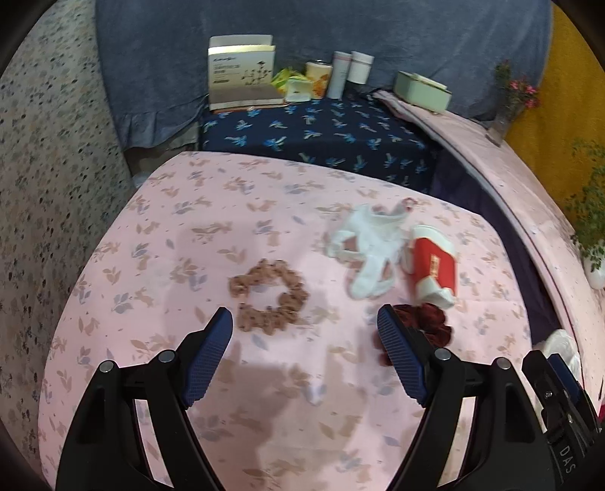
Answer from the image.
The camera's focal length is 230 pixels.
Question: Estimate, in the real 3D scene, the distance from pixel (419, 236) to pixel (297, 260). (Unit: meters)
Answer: Around 0.143 meters, point to point.

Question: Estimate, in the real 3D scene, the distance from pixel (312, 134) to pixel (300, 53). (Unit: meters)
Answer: Around 0.400 meters, point to point.

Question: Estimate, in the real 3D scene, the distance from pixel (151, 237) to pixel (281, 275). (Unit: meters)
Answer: Around 0.178 meters, point to point.

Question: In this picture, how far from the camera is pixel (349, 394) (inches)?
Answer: Somewhere near 7.0 inches.

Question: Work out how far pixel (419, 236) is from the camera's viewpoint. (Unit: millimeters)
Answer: Looks like 247 millimeters.

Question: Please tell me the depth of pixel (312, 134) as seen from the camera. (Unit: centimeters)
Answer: Somewhere near 51.2 centimeters.

